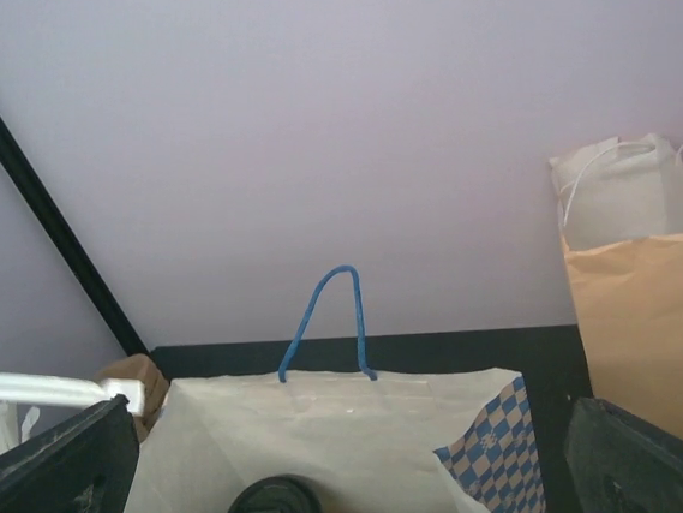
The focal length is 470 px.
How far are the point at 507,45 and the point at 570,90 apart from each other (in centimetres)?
8.9

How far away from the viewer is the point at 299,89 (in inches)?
24.34

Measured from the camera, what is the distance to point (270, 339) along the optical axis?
90.0 centimetres

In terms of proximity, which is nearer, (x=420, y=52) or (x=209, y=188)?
(x=420, y=52)

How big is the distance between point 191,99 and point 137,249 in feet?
1.095

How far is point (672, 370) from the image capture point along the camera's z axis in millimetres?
437

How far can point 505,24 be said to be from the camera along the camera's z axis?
1.688ft

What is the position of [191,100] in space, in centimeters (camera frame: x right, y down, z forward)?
(-21.5, -22.4, 67.1)

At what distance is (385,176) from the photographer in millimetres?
651

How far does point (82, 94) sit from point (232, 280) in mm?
379

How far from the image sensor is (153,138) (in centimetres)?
72.5

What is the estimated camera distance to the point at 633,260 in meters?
0.391

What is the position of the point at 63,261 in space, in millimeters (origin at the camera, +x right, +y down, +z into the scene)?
(-544, 9, 907)

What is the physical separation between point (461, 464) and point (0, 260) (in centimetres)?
85.1

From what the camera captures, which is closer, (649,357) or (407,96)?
(649,357)

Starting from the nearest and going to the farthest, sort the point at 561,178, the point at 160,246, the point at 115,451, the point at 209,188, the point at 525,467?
the point at 115,451 < the point at 525,467 < the point at 561,178 < the point at 209,188 < the point at 160,246

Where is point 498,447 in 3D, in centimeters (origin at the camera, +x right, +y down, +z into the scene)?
(10.0, 12.1, 29.5)

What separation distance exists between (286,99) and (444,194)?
0.249m

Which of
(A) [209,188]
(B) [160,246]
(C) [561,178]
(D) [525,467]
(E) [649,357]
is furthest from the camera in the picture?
(B) [160,246]

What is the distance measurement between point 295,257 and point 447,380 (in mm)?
490

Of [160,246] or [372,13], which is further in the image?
[160,246]

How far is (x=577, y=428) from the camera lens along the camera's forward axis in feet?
0.299

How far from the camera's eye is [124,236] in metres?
0.861
